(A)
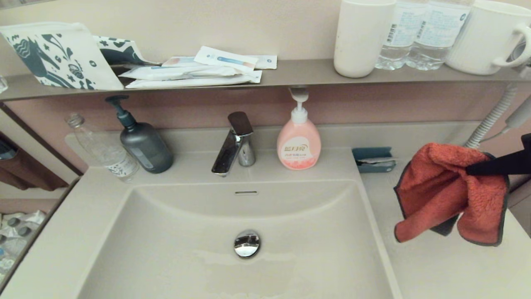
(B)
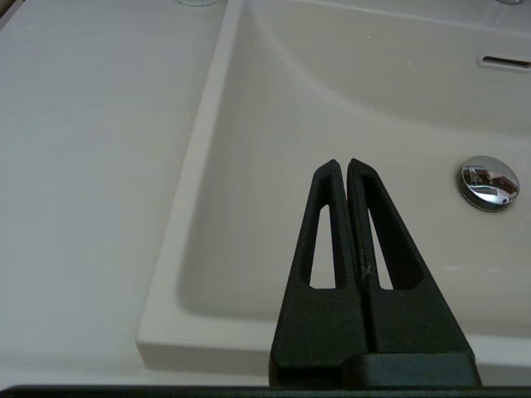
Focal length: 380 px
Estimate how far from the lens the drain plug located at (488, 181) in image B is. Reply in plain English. 17.2in.
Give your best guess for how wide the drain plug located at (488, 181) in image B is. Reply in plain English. Roughly 2.7in.
